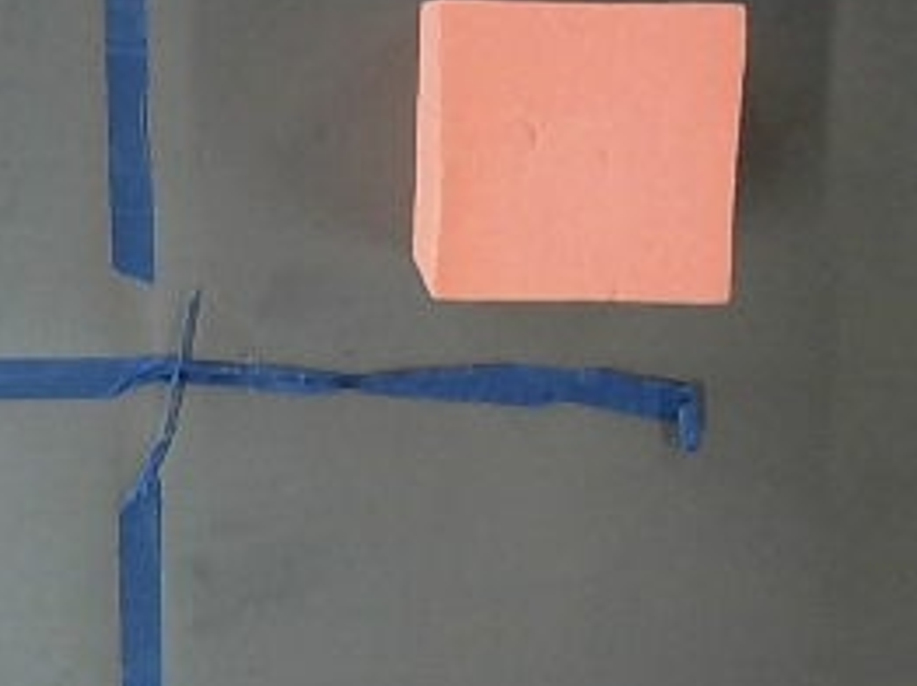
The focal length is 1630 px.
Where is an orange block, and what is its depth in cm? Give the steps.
Position in the image: (575, 120)
Endpoints: (576, 298), (581, 4)
Size in the image = sqrt((581 - 576)**2 + (298 - 4)**2) = 294 px
True size ~ 5.8 cm
Depth = focal length * true size / size in the image = 1630 * 5.8 / 294 = 32.2 cm
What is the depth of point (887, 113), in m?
0.380
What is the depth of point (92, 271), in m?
0.382
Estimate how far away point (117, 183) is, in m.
0.379
